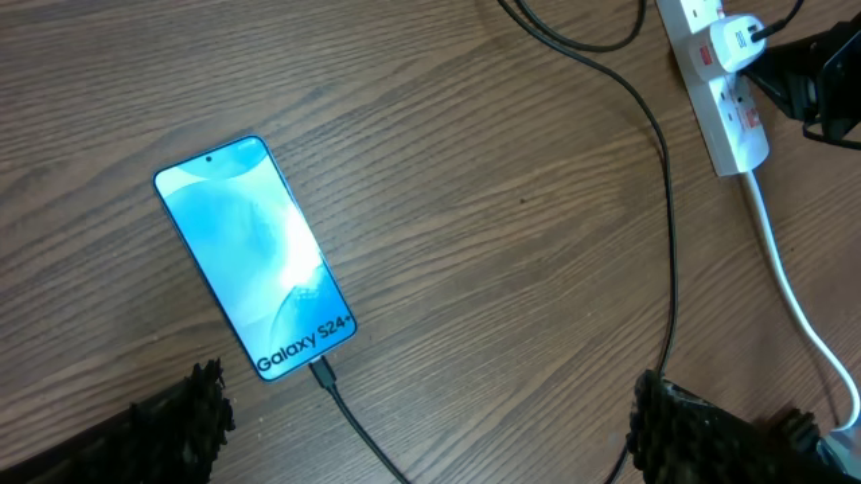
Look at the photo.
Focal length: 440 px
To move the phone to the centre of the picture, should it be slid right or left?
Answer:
right
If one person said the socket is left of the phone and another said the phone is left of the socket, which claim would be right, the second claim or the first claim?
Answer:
the second claim
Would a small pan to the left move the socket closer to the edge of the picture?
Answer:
yes
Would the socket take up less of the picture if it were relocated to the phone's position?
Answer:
no
